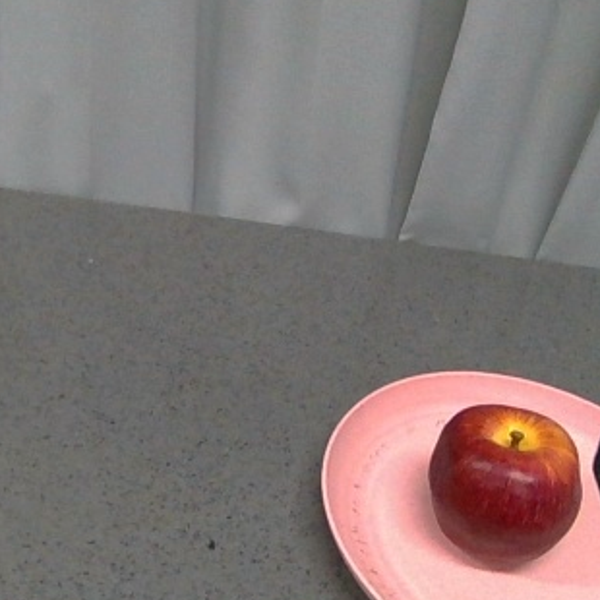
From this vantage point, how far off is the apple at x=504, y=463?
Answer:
Approx. 38.9 centimeters.
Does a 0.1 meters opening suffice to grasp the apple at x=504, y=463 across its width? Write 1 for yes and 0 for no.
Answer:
1
